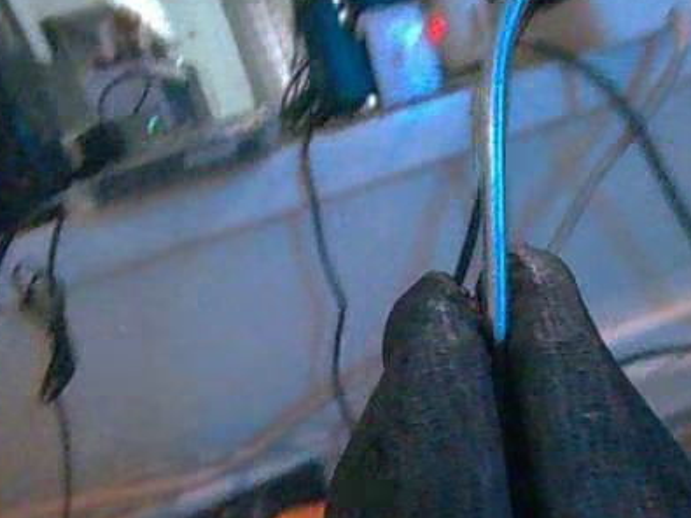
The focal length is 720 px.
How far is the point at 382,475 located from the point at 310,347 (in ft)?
1.335

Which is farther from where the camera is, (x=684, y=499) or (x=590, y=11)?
(x=590, y=11)

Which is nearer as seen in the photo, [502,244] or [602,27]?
[502,244]

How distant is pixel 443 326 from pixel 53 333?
359 millimetres

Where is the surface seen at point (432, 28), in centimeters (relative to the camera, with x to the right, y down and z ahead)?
(5.9, -15.5, 47.5)

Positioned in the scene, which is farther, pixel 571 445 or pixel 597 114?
pixel 597 114

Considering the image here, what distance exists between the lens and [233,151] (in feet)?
1.281

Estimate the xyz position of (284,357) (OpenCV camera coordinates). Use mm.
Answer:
(-39, 65, 467)

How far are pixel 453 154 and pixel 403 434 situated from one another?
0.392 metres

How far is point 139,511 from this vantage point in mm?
478

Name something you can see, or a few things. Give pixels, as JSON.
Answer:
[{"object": "metal utensil", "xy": [497, 133]}]

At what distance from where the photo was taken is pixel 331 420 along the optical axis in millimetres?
473

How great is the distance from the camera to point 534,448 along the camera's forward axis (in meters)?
0.065

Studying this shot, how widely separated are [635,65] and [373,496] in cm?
43.2

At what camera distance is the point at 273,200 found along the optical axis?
43.4 cm

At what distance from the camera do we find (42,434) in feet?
1.544

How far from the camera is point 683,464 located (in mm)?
61

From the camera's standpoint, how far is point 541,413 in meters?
0.067
